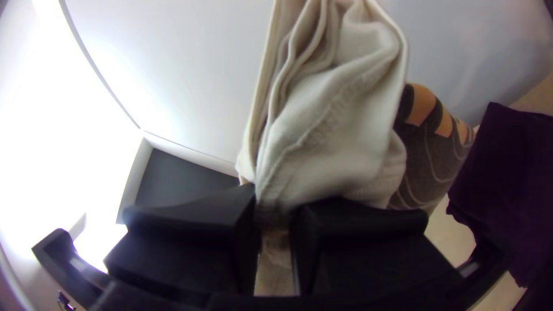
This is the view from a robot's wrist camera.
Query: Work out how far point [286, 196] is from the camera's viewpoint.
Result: 75 millimetres
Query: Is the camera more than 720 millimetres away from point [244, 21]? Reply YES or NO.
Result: NO
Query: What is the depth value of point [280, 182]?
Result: 76 millimetres
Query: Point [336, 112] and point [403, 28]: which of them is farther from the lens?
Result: point [403, 28]
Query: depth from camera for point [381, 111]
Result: 74 millimetres
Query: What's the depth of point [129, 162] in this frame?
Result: 1371 millimetres
